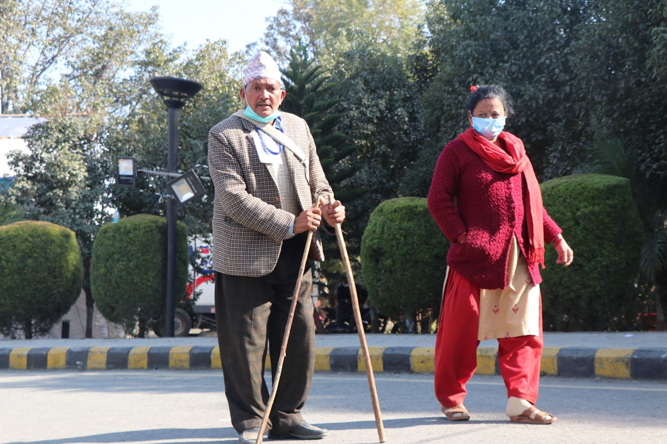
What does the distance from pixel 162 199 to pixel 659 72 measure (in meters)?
10.2

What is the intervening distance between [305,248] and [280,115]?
2.47 ft

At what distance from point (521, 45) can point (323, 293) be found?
8322 mm

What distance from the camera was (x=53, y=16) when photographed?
30.9 m

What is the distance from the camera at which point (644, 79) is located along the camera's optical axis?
1105cm

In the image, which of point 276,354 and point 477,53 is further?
point 477,53

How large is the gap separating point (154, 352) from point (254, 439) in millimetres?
4906

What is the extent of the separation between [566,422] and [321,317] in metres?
14.0

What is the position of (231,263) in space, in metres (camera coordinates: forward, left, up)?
(3.73, 0.49, -0.20)

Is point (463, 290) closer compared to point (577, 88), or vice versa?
point (463, 290)

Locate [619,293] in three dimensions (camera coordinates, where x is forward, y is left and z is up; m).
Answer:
(8.27, -3.03, -0.76)

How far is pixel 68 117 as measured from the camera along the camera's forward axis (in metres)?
17.1

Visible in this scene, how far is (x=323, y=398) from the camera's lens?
5371 millimetres

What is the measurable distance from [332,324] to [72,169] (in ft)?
22.1

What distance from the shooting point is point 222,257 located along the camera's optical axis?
148 inches

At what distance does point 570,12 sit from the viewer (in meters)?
13.8

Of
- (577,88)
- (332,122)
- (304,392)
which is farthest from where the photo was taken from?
(332,122)

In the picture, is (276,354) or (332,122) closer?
(276,354)

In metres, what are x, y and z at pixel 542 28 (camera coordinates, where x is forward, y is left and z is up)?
(13.64, -3.66, 3.39)

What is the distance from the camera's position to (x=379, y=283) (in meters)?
9.99

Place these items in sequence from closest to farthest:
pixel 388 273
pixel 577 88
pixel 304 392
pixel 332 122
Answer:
pixel 304 392 → pixel 388 273 → pixel 577 88 → pixel 332 122

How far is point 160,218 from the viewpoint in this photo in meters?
11.4

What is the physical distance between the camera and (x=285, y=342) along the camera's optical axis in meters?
3.53
